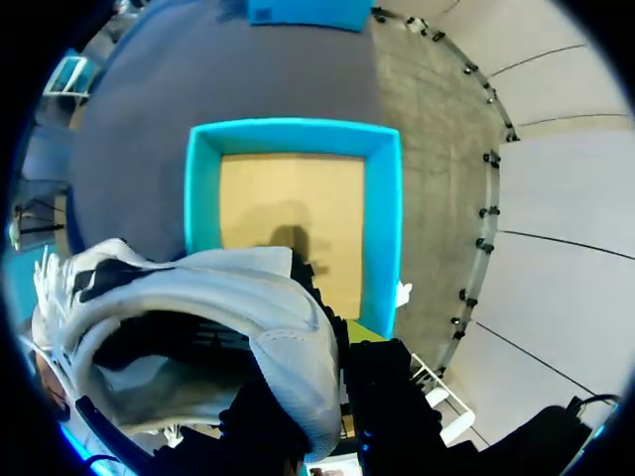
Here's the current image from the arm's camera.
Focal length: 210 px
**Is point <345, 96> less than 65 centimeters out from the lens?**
yep

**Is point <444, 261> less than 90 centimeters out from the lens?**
nope

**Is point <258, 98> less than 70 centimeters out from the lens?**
yep

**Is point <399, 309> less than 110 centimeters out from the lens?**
nope

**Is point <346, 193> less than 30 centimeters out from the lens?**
nope

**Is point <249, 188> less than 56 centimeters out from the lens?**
yep

